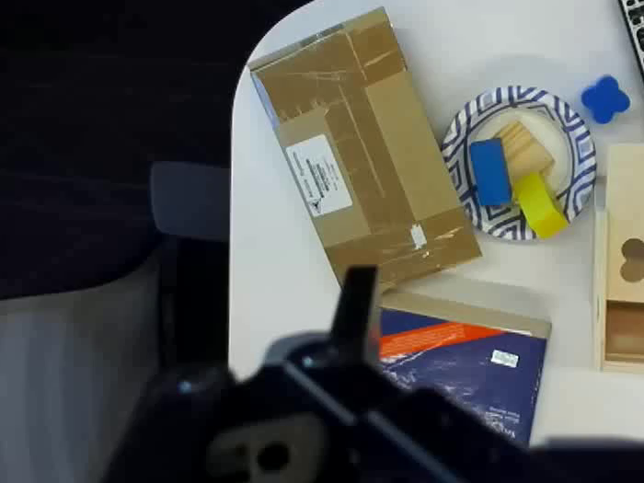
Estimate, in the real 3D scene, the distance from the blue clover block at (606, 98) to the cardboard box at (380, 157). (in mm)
Around 214 millimetres
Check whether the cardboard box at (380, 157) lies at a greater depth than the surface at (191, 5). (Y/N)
N
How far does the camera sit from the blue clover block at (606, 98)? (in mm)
Around 568 millimetres
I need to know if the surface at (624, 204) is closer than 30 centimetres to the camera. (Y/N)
N
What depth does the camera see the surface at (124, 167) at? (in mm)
Around 1850 millimetres
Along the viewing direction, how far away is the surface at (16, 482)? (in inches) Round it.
Around 31 inches
